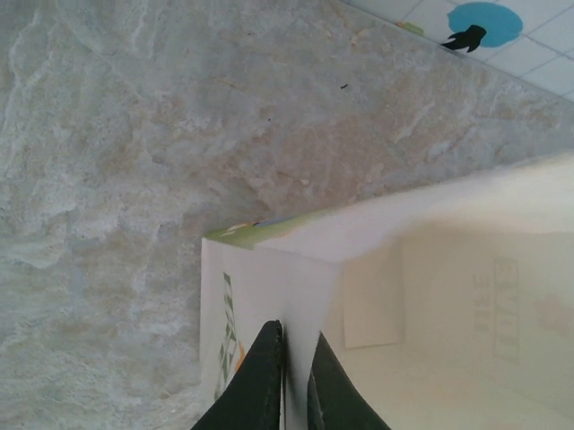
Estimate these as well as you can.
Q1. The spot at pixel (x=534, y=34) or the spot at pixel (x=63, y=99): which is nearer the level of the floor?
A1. the spot at pixel (x=63, y=99)

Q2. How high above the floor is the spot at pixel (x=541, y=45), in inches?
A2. 1.4 inches

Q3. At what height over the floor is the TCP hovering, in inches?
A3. 9.2 inches

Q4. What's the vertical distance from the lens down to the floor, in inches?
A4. 13.0 inches

